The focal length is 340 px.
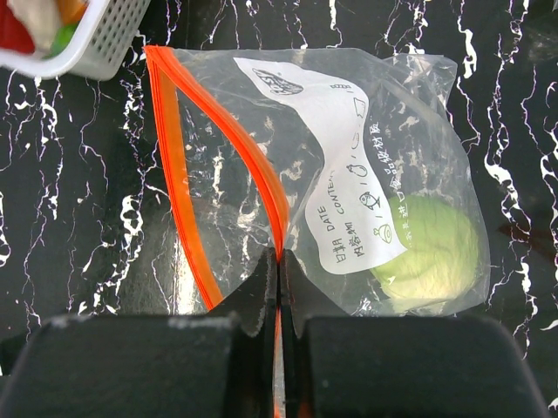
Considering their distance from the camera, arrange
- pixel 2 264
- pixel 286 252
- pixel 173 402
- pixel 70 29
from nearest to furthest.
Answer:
pixel 173 402, pixel 286 252, pixel 70 29, pixel 2 264

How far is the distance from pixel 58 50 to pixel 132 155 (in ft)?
0.379

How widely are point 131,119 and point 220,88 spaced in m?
0.108

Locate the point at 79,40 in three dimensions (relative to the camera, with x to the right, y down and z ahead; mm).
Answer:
(-165, -141, 275)

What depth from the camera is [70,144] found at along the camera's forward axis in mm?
382

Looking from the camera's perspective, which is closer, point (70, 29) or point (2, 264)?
point (70, 29)

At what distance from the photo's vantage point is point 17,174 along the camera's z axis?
385 mm

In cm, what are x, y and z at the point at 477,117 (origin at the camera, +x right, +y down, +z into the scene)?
(20.2, -9.9, 35.0)

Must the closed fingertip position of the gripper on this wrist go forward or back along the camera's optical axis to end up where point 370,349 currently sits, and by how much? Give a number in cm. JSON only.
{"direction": "back", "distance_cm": 11.7}

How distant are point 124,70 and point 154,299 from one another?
0.847 ft

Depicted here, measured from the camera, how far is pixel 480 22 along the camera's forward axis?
0.355 metres

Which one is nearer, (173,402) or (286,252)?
(173,402)

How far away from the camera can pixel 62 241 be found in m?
0.377

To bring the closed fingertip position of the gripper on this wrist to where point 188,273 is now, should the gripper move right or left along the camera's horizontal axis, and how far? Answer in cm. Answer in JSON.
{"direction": "left", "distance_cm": 9.9}

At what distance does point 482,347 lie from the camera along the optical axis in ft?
0.106

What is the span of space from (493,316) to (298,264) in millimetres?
310

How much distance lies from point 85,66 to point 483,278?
0.436 m

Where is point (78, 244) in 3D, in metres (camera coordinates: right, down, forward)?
(-0.227, 0.035, 0.376)

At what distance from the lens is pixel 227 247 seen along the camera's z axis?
0.363 m

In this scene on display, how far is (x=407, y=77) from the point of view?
358 millimetres

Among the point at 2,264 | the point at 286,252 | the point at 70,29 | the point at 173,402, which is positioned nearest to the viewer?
the point at 173,402

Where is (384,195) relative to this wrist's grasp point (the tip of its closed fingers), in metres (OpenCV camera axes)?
(0.101, -0.036, 0.182)

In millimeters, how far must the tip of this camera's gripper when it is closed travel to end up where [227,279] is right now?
226

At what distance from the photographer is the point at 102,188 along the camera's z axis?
1.235ft

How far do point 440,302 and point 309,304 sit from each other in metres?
0.296

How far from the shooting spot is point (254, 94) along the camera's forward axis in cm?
35.8

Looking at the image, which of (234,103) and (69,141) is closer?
(234,103)
